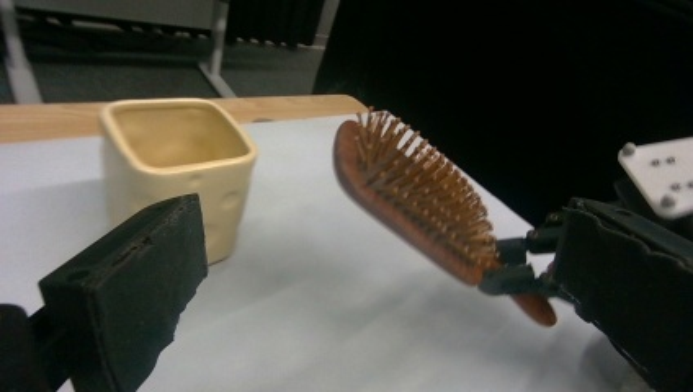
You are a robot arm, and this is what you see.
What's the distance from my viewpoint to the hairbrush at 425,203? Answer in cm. 21.3 cm
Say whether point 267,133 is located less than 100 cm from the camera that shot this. yep
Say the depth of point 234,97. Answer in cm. 164.3 cm
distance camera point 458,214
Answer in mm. 222 mm
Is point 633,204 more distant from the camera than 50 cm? nope
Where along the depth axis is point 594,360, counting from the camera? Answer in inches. 14.5 in
